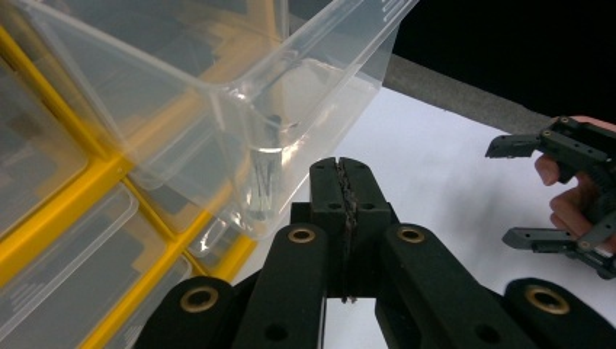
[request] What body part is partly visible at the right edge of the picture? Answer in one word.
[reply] Hand
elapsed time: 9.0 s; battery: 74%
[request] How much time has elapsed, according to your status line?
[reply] The elapsed time is 9.0 s.
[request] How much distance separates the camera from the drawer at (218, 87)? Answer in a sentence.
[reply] From the viewpoint of this photo, the drawer at (218, 87) is 62 mm away.
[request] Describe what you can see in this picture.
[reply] A closed black gripper is in front of a yellow-framed unit of clear plastic drawers, one of them pulled out over a white surface, with a hand and another black gripper at the right.
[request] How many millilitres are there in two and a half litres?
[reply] There are 2500 millilitres in two and a half litres.
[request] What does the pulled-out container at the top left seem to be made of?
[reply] It seems to be made of clear plastic.
